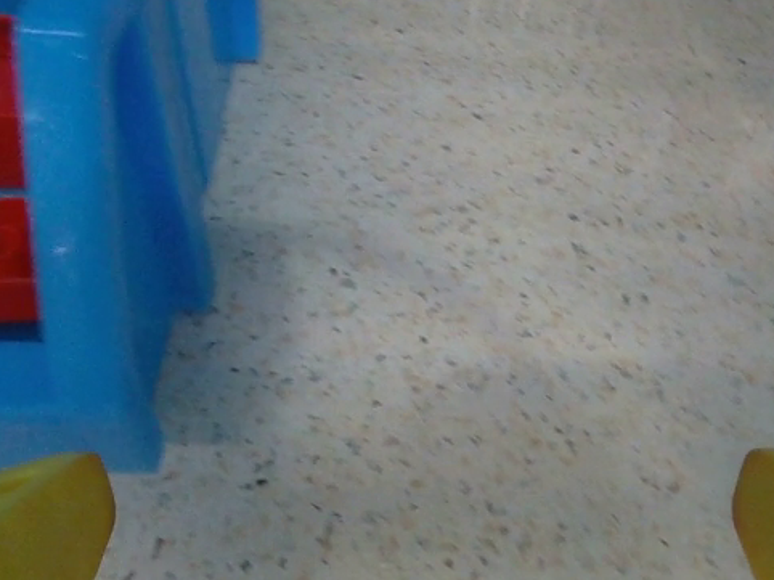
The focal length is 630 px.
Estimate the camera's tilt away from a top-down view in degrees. 37°
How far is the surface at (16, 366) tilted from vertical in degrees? 84°
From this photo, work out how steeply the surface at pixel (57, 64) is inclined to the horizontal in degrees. 61°
